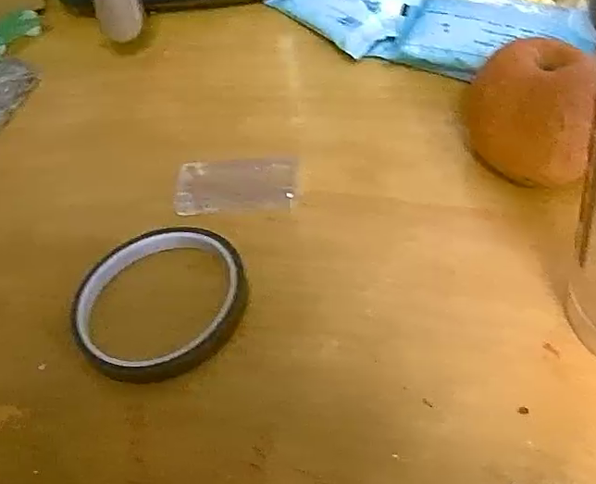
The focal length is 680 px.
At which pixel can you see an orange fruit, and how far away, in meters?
[528, 112], 0.325 meters

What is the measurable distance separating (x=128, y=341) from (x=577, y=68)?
263 mm

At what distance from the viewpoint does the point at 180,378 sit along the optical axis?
313 mm

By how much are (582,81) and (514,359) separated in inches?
5.60

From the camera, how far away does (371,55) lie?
1.473 feet

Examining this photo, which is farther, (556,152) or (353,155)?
(353,155)

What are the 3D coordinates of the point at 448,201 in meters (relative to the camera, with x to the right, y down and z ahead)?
(0.079, -0.024, 0.362)

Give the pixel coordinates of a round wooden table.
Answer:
(414, 430)

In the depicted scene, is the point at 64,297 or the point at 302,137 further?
the point at 302,137

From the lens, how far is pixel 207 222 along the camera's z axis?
14.76 inches

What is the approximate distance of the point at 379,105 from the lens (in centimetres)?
42.4

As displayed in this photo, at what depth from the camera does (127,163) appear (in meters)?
0.423

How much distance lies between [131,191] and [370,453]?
0.711ft

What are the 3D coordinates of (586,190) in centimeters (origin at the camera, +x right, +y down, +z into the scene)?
(11.3, -2.5, 25.8)

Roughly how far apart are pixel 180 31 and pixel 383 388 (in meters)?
0.347

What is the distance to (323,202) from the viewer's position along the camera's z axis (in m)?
0.373

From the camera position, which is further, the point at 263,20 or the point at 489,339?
the point at 263,20

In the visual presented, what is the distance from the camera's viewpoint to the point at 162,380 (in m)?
0.312

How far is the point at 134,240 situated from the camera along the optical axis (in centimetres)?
36.3
